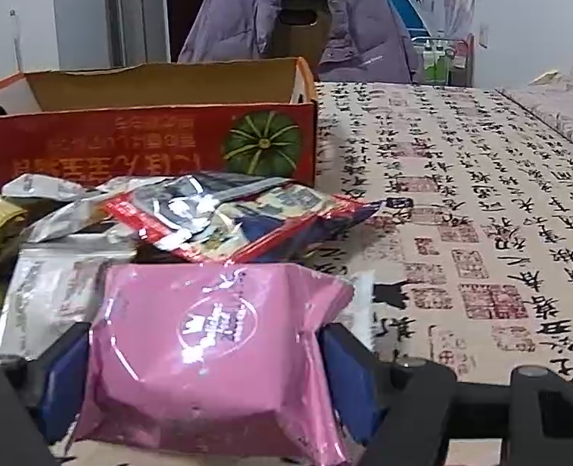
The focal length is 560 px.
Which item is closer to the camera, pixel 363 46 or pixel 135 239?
pixel 135 239

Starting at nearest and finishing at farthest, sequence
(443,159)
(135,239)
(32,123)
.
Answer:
(135,239) → (32,123) → (443,159)

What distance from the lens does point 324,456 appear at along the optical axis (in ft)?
0.38

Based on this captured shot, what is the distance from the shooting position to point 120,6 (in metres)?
3.72

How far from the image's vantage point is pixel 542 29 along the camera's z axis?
1.38 meters

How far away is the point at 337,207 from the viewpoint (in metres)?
0.34

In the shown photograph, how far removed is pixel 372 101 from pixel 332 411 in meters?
0.64

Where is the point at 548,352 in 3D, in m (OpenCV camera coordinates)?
(0.128, 0.058, 0.248)

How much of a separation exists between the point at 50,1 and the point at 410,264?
2.90 meters

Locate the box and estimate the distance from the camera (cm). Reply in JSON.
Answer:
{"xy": [117, 132], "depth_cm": 39.9}

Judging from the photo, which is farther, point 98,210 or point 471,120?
point 471,120

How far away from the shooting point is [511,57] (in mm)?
1648

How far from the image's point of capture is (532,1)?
1.42m

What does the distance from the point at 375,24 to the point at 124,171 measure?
3.462 feet

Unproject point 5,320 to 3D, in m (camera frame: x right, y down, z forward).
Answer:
(-0.130, 0.042, 0.238)

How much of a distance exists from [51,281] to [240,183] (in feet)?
0.38

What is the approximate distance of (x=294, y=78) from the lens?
23.57 inches

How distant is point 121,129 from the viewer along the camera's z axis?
398 millimetres
